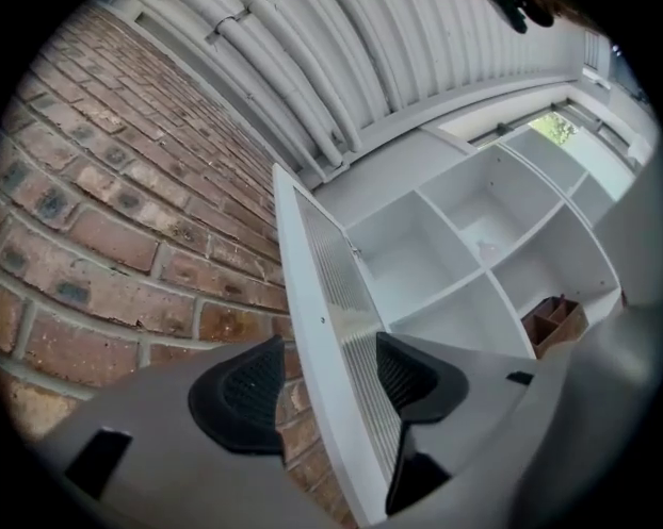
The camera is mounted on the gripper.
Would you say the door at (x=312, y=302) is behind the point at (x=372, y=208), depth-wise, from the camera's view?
No.

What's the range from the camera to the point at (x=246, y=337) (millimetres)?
197 mm.

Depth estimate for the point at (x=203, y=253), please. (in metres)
0.195 m.

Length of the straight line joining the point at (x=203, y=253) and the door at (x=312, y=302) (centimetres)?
17.7 cm.

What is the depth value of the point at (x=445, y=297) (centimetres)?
32.4 cm.

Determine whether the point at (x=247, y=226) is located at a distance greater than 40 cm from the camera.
No.

